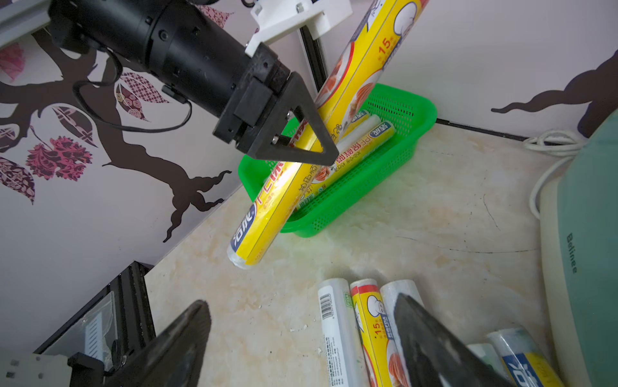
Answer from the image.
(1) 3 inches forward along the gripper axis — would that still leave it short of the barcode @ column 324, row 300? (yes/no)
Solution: Yes.
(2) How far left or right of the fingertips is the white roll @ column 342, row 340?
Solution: 1.9 inches to the right.
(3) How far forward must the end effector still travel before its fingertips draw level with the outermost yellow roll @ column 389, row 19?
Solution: About 6.0 inches.
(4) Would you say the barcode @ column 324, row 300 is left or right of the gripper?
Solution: Right.
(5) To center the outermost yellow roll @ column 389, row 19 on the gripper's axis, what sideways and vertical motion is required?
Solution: 2.8 inches to the right / 4.8 inches up.
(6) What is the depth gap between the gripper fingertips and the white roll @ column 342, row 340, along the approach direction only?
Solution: About 3.8 inches.
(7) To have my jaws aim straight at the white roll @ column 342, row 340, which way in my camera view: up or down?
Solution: Down.
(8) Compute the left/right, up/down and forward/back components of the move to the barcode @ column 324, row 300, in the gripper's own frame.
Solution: 1.2 inches to the right / 7.2 inches down / 5.6 inches forward.
